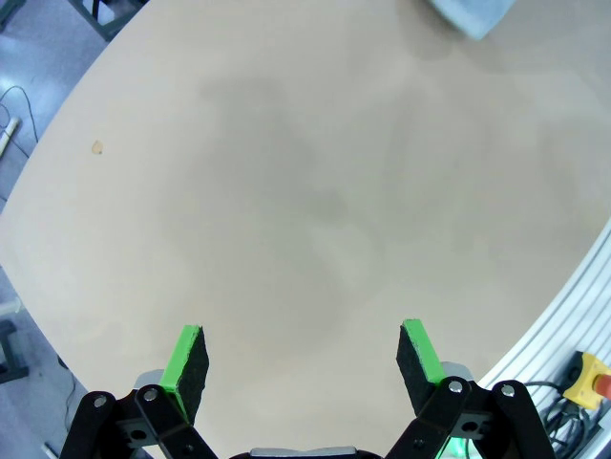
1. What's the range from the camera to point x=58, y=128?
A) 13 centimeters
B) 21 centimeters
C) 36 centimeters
C) 36 centimeters
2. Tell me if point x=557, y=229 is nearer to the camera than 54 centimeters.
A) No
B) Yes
B) Yes
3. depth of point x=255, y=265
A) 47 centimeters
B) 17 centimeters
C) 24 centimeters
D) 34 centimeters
D) 34 centimeters
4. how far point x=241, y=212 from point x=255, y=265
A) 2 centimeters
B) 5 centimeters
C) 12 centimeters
B) 5 centimeters
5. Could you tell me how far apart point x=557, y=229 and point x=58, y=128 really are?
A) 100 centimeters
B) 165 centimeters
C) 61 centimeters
C) 61 centimeters
